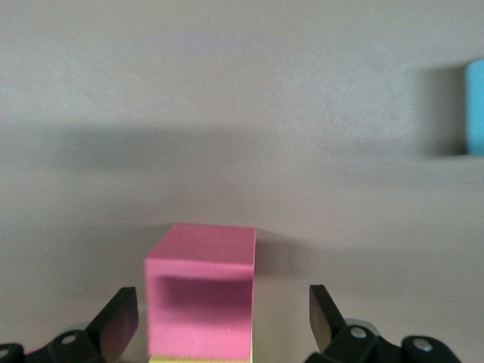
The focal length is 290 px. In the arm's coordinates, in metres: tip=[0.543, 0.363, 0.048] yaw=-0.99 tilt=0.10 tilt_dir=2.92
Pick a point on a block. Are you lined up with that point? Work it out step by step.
Block: pixel (199, 271)
Where the gripper would land: (224, 289)
Offset right in the image ≈ -0.012 m
Offset up in the image ≈ 0.013 m
Image right, in the arm's axes = (cos(yaw), sin(yaw)) = (cos(-0.99), sin(-0.99)) = (0.549, -0.836)
Image up, in the arm's axes = (-sin(yaw), cos(yaw)) = (0.836, 0.549)
Move = offset right × image right + offset up × image up = -0.012 × (0.549, -0.836) + 0.013 × (0.836, 0.549) = (0.004, 0.017) m
New position = tip + move = (0.543, 0.363) + (0.004, 0.017) = (0.547, 0.380) m
Distance to move = √(0.004² + 0.017²) = 0.017 m
Lined up (within 0.02 m)? 0.017 < 0.02, so yes
